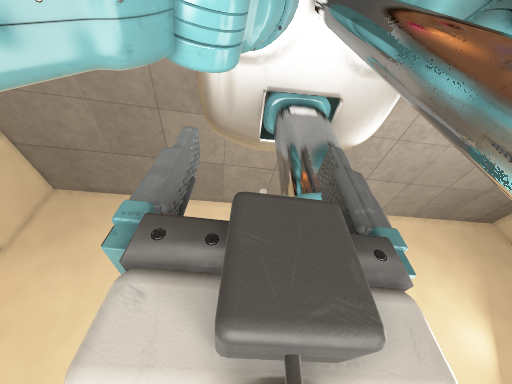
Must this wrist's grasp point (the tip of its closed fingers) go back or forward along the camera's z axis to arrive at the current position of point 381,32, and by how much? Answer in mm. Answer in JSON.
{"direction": "forward", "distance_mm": 20}

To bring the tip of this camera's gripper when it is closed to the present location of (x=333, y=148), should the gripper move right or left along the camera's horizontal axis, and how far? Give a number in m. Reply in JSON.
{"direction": "right", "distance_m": 0.051}

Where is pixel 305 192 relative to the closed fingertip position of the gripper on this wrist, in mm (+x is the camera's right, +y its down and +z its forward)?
(68, 31, 142)

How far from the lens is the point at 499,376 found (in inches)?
66.17

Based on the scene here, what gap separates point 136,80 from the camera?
1.37 m

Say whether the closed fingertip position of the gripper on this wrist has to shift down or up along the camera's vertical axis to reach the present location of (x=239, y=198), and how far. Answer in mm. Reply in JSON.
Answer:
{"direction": "down", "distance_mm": 32}

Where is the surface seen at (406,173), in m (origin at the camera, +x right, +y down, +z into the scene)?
(1.551, -0.191, 2.085)

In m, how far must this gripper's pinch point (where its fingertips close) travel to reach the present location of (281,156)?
0.23

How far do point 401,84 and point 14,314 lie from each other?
2.48m

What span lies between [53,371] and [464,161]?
3.72m

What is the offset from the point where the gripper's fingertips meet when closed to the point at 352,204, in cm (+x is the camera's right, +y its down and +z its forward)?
(4.6, 3.7, -4.8)

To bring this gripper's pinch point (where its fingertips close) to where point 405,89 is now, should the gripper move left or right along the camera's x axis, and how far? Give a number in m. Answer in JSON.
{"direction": "right", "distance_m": 0.105}

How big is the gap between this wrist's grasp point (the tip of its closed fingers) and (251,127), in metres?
0.40

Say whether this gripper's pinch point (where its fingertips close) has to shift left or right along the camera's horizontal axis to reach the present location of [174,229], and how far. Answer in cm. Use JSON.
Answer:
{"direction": "left", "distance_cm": 3.3}

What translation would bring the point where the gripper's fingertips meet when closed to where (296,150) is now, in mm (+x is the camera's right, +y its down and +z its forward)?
(67, -44, 206)

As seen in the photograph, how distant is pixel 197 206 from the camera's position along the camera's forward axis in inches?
91.05

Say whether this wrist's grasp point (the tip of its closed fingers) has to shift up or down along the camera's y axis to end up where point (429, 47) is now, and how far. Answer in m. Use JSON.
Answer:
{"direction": "up", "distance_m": 0.064}

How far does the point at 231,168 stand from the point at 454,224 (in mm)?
3113

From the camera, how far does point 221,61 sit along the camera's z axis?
0.24 metres

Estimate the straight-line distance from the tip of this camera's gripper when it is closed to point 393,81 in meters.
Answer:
0.12
